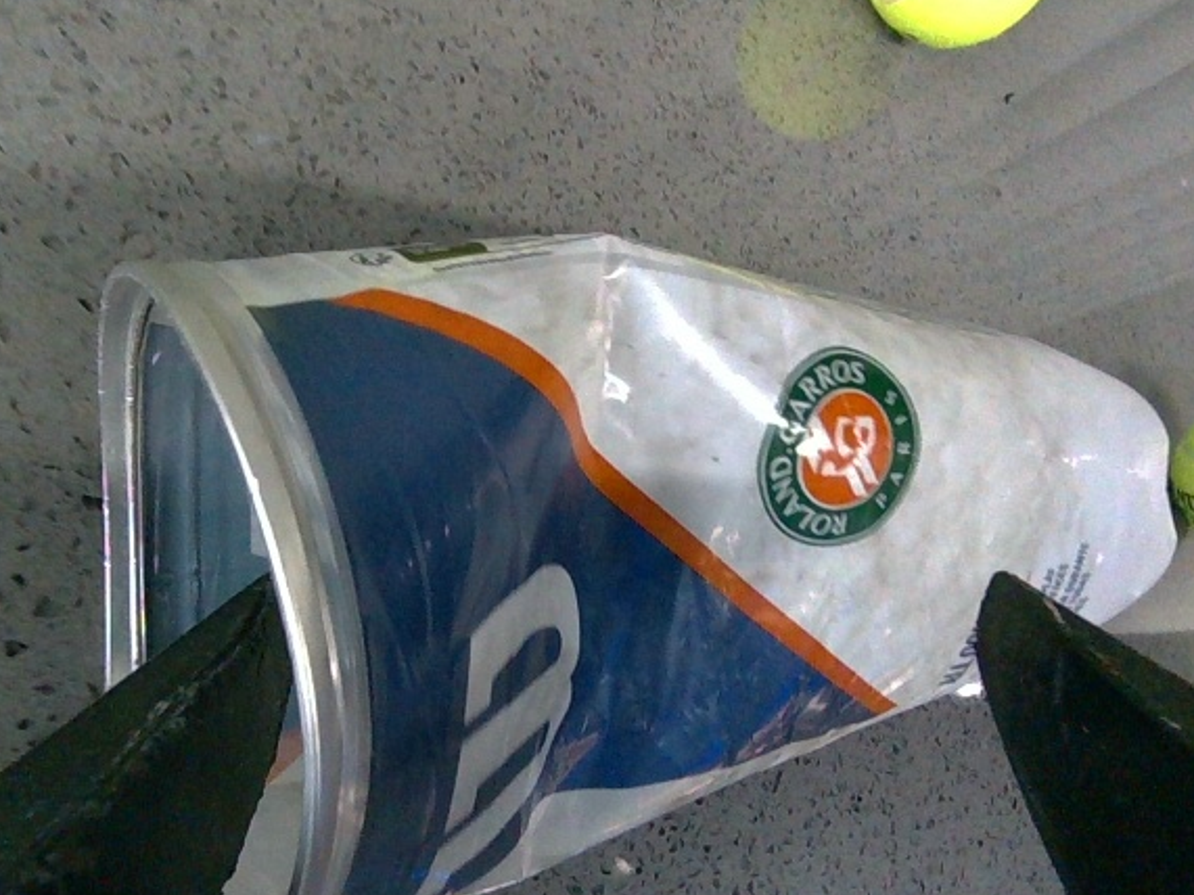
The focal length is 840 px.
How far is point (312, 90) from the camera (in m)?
0.167
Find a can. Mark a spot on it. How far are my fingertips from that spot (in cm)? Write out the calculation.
Where the fingertips would meet: at (625, 608), depth ≈ 10.2 cm
Can: at (592, 578), depth ≈ 11.0 cm
Ahead = object depth - fingertip depth = 11.0 - 10.2 = 0.8 cm
Right of the fingertips ≈ -0.4 cm
Down from the fingertips ≈ -0.2 cm
Total distance = √(ahead² + right² + down²) = √(0.8² + (-0.4)² + (-0.2)²) = 0.9 cm
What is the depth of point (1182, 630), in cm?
31.9
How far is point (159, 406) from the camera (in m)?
0.129
